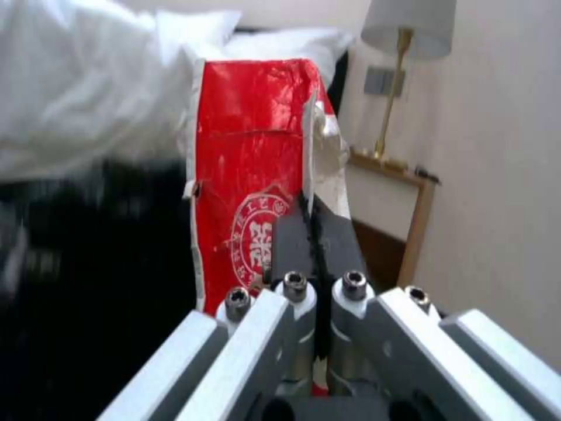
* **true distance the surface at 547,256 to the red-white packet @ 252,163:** 1.29 meters
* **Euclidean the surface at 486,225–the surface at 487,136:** 0.26 meters
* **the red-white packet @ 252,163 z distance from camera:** 0.16 meters
